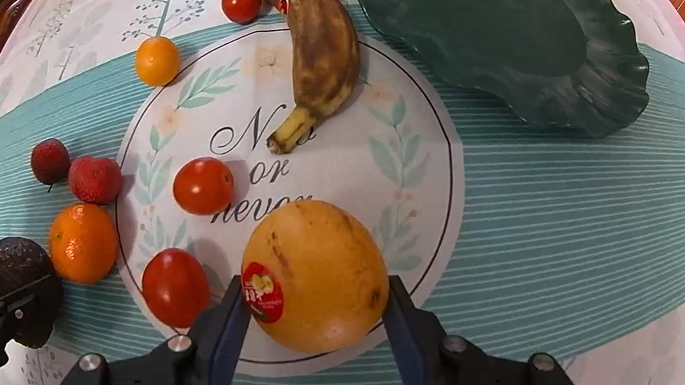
The physical width of the yellow stickered fruit @ [313, 270] comes out to 0.045 m.
Checking the green plate @ [499, 11] against the yellow stickered fruit @ [313, 270], the farther from the camera turns out to be the green plate.
distance from the green plate @ [499, 11] to the sticker @ [261, 288] is roughly 0.220 m
Between the banana @ [324, 39] and the sticker @ [261, 288], the one closer to the camera is the sticker.
